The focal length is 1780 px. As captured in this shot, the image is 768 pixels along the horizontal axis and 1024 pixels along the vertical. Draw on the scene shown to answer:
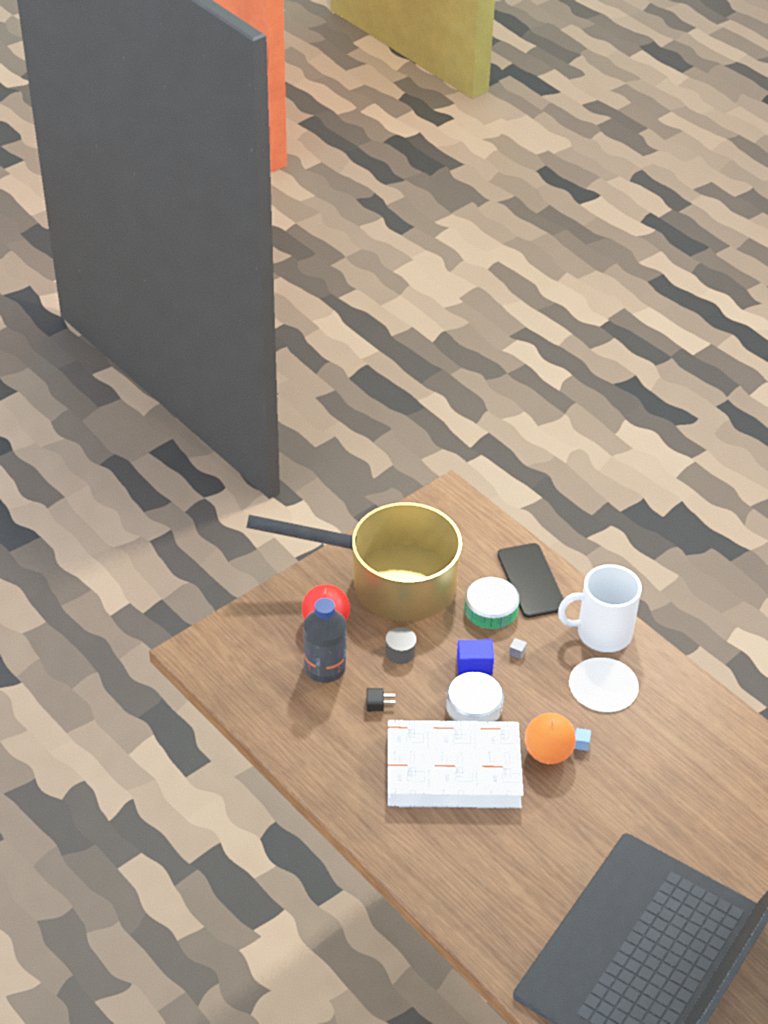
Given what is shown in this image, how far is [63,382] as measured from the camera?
423.2 cm

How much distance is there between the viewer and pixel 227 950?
3.17m

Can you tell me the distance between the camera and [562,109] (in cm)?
510.6

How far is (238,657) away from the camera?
8.980 ft

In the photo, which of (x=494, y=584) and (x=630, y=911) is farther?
(x=494, y=584)

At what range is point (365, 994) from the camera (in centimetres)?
311.4

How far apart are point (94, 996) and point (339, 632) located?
91.7 centimetres

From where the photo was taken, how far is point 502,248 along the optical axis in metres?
4.64

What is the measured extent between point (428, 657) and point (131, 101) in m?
1.48

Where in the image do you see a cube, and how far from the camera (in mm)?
[517,648], 2736 mm

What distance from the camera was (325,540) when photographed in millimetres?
2785

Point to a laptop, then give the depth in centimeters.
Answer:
[643,944], 238.4 centimeters

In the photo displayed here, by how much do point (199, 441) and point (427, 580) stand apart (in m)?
1.47

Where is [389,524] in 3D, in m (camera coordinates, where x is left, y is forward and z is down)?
(-0.009, 2.869, 0.020)

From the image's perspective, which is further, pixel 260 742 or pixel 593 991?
pixel 260 742

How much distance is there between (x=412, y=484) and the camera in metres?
4.01

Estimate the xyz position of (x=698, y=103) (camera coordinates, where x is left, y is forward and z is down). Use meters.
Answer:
(-0.906, 5.142, -1.177)

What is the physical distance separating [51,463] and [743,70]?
2500 mm
